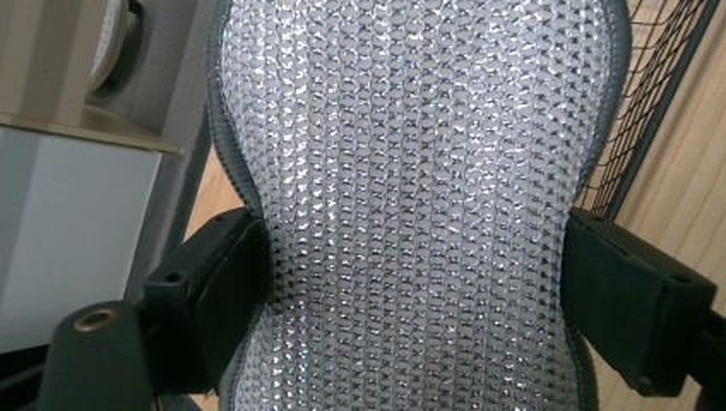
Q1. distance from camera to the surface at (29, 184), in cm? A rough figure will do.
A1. The camera is 104 cm from the surface at (29, 184).

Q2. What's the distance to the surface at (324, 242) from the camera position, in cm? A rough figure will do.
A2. Roughly 8 cm.

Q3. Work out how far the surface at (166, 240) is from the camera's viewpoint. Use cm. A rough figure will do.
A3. It's 144 cm away.

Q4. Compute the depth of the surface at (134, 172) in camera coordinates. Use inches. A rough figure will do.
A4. Depth: 49 in.

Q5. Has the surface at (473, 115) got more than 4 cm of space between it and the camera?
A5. yes

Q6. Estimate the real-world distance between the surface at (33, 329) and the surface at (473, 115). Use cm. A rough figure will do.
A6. Approximately 161 cm.

